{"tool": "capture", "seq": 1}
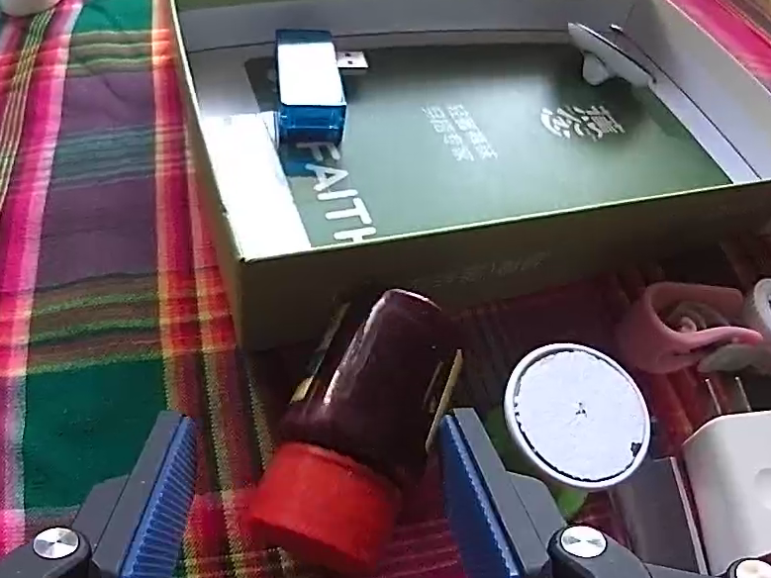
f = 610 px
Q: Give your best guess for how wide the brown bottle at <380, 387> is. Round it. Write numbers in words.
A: Three centimetres
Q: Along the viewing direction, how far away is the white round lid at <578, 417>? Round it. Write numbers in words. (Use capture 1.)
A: Eleven centimetres
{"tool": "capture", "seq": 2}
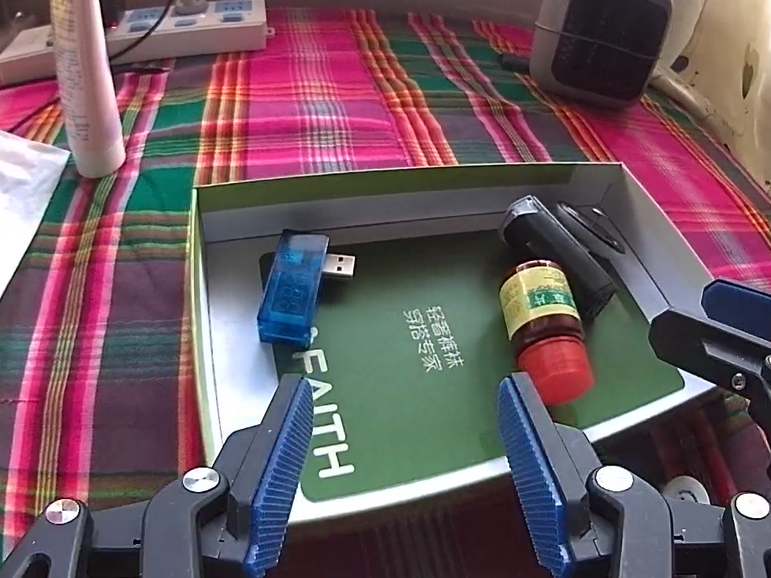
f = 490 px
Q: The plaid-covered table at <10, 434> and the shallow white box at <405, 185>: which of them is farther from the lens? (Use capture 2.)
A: The shallow white box
